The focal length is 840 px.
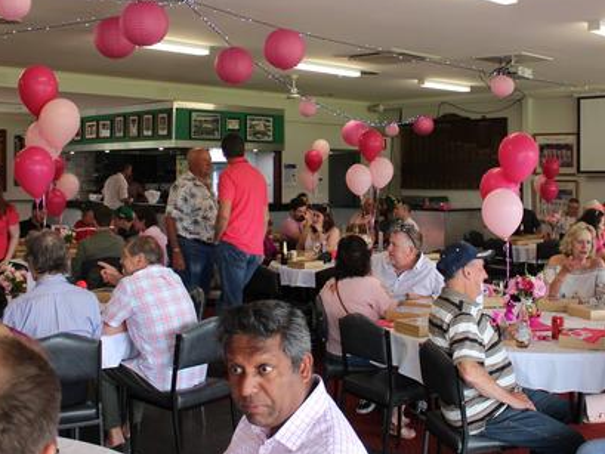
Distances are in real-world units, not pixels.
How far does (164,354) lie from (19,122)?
50.9ft

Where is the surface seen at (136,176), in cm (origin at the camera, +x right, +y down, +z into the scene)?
(-308, -93, 1577)

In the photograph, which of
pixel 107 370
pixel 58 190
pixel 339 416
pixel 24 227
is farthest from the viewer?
pixel 24 227

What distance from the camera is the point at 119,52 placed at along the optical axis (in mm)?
6586

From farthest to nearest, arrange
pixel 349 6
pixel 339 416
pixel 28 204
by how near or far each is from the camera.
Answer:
pixel 28 204 > pixel 349 6 > pixel 339 416

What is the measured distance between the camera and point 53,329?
4243 mm

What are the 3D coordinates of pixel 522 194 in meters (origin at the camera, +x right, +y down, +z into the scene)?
(4.12, -0.61, 15.62)

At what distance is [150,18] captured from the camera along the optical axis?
5.78 m

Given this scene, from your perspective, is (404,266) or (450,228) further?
(450,228)

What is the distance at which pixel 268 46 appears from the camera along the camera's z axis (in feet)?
22.2

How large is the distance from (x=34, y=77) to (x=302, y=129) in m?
9.70

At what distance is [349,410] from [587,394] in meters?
2.24

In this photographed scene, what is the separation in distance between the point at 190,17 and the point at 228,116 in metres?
6.04

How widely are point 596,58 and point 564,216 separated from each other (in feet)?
8.45

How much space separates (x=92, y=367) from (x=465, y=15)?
17.9 ft

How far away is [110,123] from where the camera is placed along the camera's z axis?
1508 cm

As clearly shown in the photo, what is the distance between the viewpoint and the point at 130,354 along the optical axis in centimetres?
470

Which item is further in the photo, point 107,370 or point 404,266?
point 404,266

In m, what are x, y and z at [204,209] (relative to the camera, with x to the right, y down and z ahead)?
(-0.81, -0.15, 7.05)

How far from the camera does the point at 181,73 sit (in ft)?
39.9

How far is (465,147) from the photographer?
53.8ft

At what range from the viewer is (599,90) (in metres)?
14.5

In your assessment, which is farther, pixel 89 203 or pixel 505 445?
pixel 89 203
